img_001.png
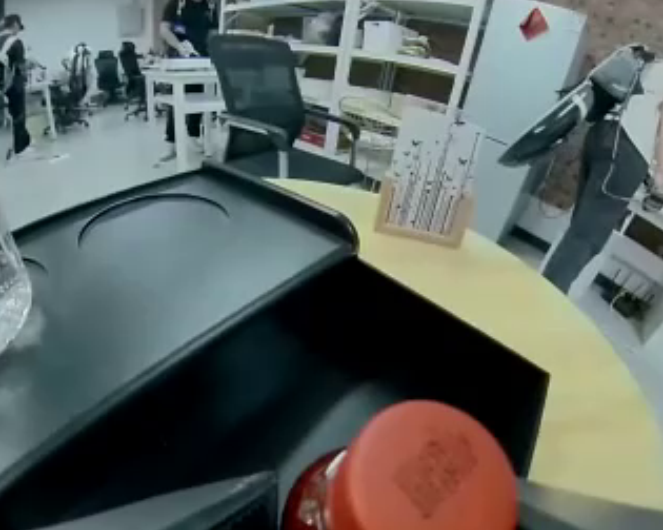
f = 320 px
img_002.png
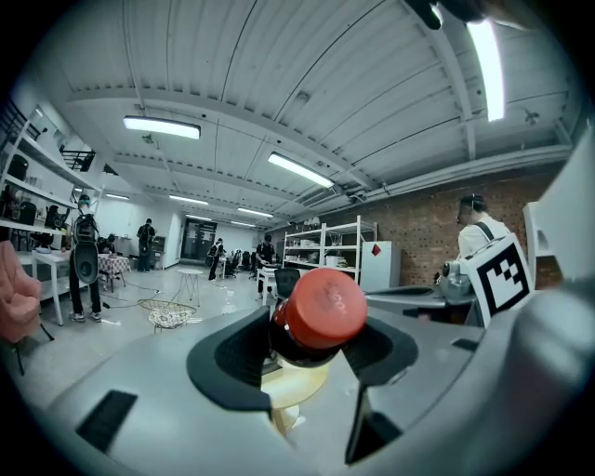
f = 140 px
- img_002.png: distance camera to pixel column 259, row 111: 143.2 cm
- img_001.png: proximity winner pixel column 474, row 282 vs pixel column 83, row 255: pixel column 83, row 255
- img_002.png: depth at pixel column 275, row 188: 368.0 cm
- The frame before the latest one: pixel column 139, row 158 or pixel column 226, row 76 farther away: pixel column 139, row 158
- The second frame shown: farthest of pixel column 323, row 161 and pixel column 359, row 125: pixel column 323, row 161
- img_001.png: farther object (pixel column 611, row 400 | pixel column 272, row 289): pixel column 611, row 400
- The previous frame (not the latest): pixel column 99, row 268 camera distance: 12.7 cm
